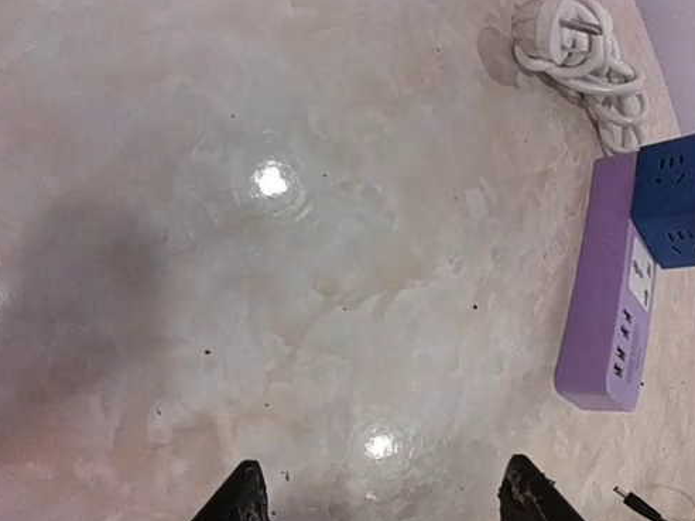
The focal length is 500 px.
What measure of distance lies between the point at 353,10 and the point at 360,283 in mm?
108

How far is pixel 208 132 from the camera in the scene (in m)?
0.14

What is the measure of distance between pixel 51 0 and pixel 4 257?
7.5cm

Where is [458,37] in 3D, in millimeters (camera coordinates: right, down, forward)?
(53, -107, 220)

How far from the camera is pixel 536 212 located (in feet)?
0.80

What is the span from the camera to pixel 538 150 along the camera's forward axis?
9.88 inches

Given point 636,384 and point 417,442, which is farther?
point 636,384

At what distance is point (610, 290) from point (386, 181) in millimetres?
142

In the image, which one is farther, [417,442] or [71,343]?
[417,442]

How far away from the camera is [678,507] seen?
0.37m

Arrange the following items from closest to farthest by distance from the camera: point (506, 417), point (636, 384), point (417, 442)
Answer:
1. point (417, 442)
2. point (506, 417)
3. point (636, 384)

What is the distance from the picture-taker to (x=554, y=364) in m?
0.24

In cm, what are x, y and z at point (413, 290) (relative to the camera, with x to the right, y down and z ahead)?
(2.5, 1.1, 18.7)

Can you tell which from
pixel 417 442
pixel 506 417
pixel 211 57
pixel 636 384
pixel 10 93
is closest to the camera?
pixel 10 93

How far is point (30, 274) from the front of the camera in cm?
11.1

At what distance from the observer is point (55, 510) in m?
0.11

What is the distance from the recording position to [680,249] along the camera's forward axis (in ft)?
0.81

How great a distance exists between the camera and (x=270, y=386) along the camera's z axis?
0.490 ft

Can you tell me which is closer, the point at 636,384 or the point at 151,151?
the point at 151,151

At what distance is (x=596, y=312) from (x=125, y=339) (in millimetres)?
220

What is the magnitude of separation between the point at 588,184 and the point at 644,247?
0.05 meters

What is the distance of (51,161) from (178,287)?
0.05m

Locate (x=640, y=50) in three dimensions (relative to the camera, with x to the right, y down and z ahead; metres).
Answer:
(0.285, -0.204, 0.398)
